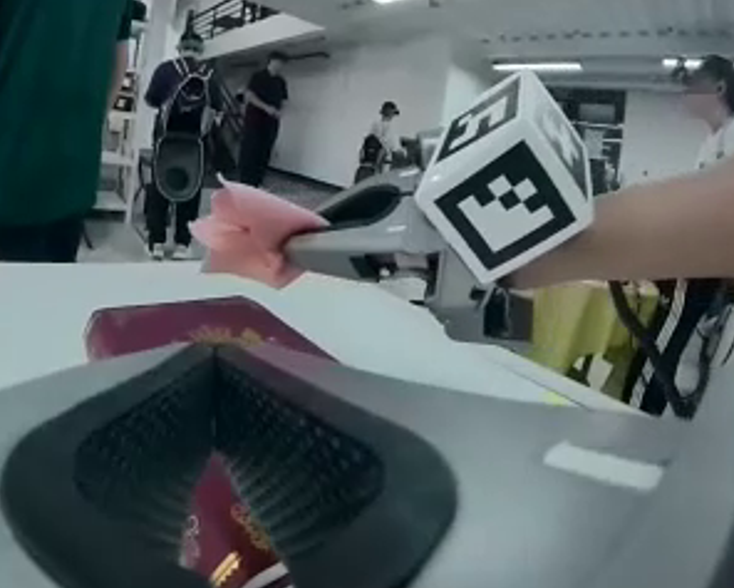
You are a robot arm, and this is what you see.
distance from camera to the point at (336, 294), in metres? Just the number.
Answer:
0.62
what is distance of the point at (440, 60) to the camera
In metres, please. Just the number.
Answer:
4.98
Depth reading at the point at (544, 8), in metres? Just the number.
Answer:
3.84
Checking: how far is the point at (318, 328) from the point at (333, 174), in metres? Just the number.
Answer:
5.75
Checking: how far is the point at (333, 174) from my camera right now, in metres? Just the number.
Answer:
5.91
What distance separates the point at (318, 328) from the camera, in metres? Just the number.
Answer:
0.50
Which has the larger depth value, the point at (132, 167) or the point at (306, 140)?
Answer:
point at (306, 140)
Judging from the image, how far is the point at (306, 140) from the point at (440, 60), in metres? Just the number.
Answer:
2.44
